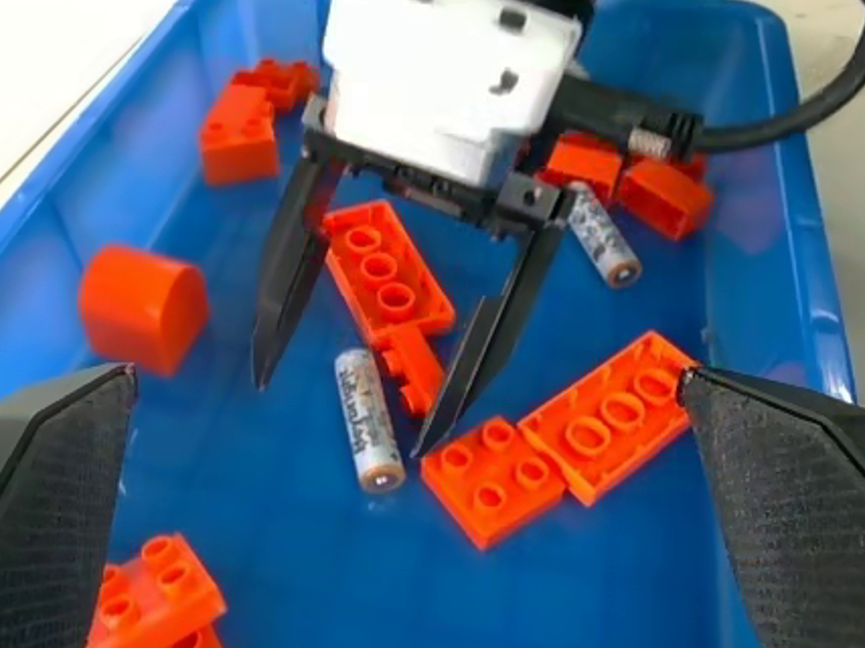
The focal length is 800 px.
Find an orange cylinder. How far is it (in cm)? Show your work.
Position in the image: (136, 302)
Edge pixels: (80, 291), (204, 328)
Size in the image = sqrt((204 - 80)^2 + (328 - 291)^2) = 129 px
Real size: about 4.2 cm
Distance = focal length * real size / size in the image = 800 * 4.2 / 129 = 26.0 cm
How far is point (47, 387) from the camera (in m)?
0.086
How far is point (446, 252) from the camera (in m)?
0.291
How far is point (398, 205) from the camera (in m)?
0.311
